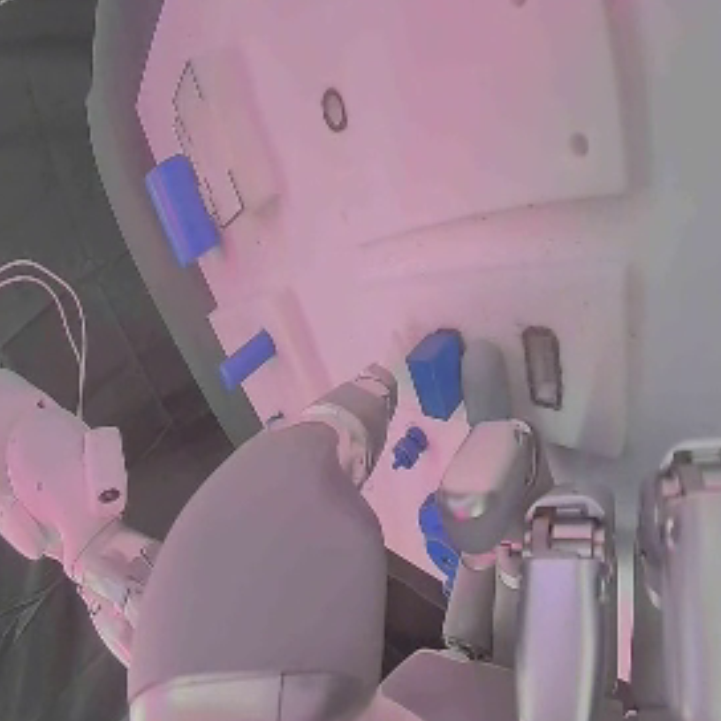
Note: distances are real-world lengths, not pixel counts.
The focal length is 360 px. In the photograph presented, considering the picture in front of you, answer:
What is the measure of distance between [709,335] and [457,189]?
7.7cm

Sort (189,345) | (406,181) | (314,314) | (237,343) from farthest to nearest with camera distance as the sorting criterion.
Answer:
(189,345), (237,343), (314,314), (406,181)

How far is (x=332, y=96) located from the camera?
121 millimetres

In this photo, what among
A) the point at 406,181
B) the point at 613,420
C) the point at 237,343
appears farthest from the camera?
the point at 237,343

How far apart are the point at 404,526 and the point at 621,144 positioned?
24.8 centimetres

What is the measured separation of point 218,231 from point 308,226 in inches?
4.64

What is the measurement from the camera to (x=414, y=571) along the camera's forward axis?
301 millimetres

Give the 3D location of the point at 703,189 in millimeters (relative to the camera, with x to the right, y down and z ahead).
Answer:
(73, -36, 55)

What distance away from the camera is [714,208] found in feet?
0.179

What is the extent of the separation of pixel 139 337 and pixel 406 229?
1122 millimetres

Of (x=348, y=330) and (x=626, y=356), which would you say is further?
(x=348, y=330)

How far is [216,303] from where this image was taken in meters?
0.363

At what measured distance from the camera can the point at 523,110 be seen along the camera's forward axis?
7.7 centimetres

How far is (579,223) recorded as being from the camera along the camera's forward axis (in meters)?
0.083

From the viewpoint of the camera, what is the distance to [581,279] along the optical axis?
0.083 metres

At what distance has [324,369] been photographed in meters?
0.228

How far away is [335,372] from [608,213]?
16.6cm

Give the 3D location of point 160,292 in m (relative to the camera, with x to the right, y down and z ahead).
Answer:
(-0.327, -0.098, 0.560)

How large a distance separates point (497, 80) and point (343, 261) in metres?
0.096

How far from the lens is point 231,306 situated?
0.289 metres

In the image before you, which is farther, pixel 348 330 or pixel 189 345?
pixel 189 345

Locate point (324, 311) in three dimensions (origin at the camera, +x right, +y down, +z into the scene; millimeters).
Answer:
(-19, -21, 196)

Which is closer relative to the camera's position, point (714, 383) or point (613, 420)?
point (714, 383)
